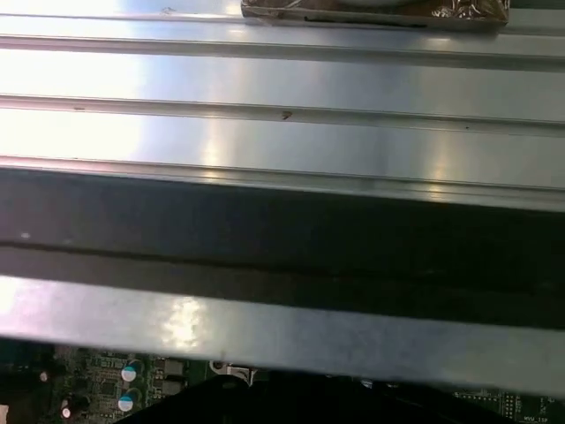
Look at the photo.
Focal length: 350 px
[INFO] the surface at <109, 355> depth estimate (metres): 0.190
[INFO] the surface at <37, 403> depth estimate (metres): 0.182
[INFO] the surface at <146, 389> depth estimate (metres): 0.188
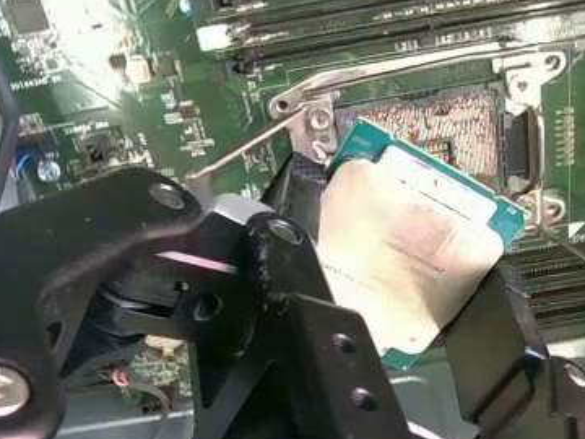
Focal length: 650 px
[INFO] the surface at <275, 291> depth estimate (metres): 0.098
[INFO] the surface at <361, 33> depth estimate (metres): 0.217
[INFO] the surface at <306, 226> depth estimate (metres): 0.135
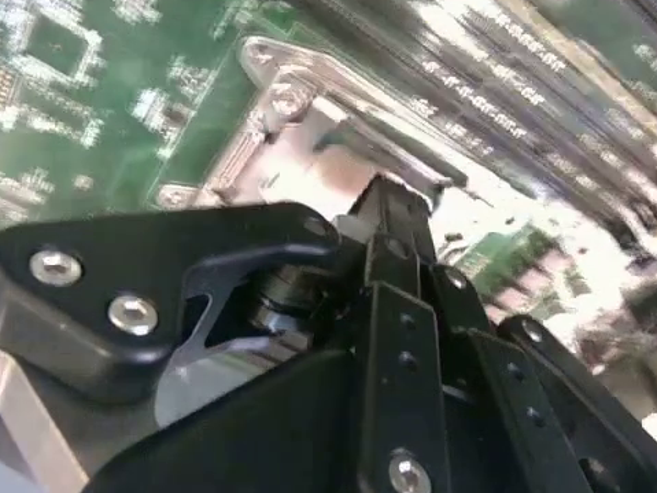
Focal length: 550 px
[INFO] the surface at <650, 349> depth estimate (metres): 0.217
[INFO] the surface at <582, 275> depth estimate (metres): 0.195
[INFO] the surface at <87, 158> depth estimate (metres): 0.171
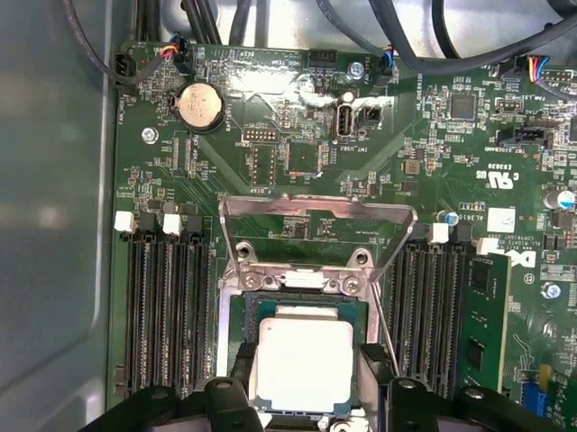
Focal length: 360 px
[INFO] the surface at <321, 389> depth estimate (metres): 0.163
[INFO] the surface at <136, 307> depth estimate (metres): 0.169
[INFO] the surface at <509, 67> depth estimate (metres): 0.165
